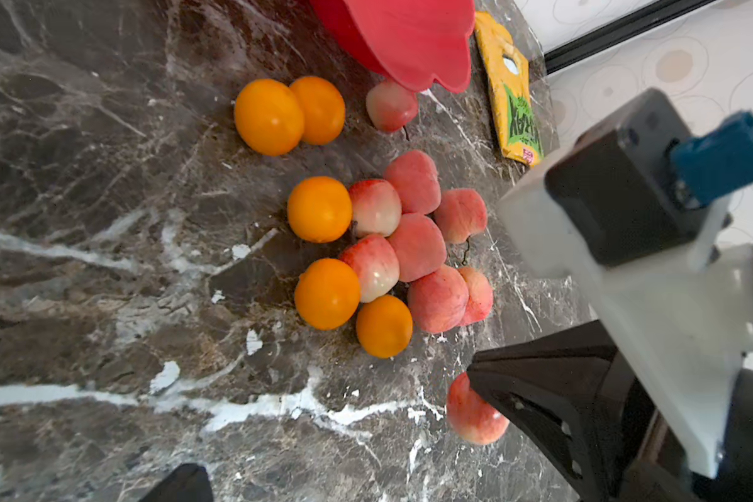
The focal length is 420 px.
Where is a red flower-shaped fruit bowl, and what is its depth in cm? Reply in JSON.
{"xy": [399, 18], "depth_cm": 34.9}
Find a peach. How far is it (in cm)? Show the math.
Pixel: (437, 299)
Edges: (427, 274), (451, 328)
Apparent span = sqrt((451 - 427)^2 + (328 - 274)^2) = 59 px
Actual span: about 3.7 cm
Depth = focal length * actual span / apparent span = 420 * 3.7 / 59 = 26.3 cm
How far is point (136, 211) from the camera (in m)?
0.16
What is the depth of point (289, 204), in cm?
20.9
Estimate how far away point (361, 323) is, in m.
0.24
